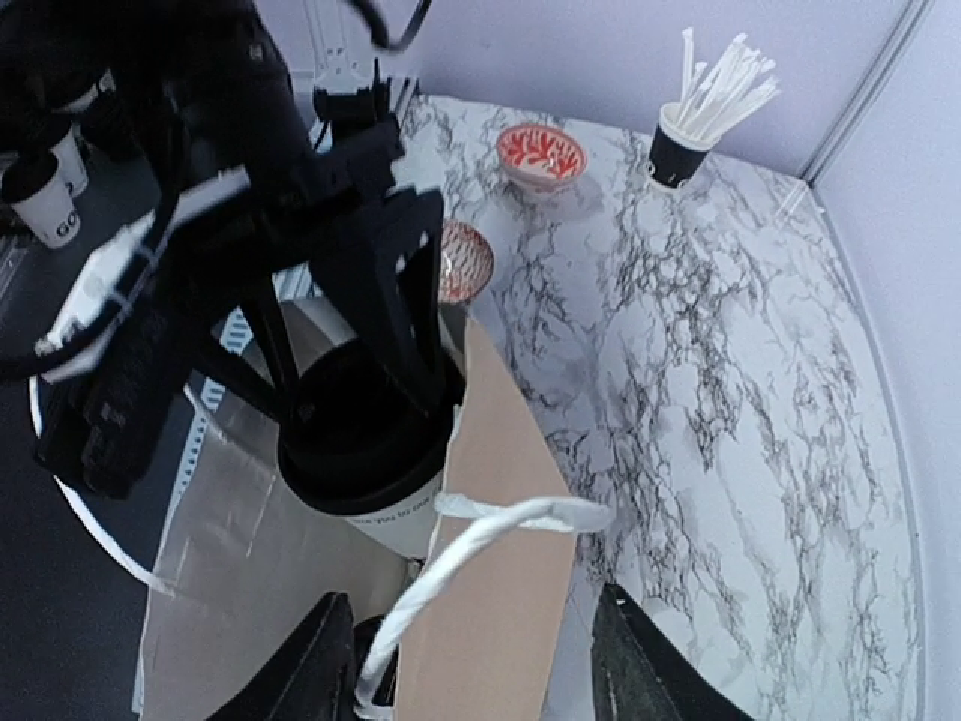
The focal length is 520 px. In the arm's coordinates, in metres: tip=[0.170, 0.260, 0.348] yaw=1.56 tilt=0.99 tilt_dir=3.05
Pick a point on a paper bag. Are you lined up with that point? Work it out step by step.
Paper bag: pixel (251, 556)
Going straight down, the gripper lands at: (423, 629)
Error right in the picture ≈ -0.091 m
Error up in the picture ≈ 0.029 m
Picture right, in the arm's axes = (cos(yaw), sin(yaw)) = (cos(1.56), sin(1.56)) = (0.011, 1.000)
Picture up, in the arm's axes = (-sin(yaw), cos(yaw)) = (-1.000, 0.011)
Move = error right · picture right + error up · picture up = -0.091 · (0.011, 1.000) + 0.029 · (-1.000, 0.011) = (-0.030, -0.091) m
Target = tip + move = (0.170, 0.260) + (-0.030, -0.091) = (0.140, 0.169) m
Length of the move = √((-0.030)² + (-0.091)²) = 0.096 m
Lined up (within 0.02 m)? 0.096 ≥ 0.02, so no
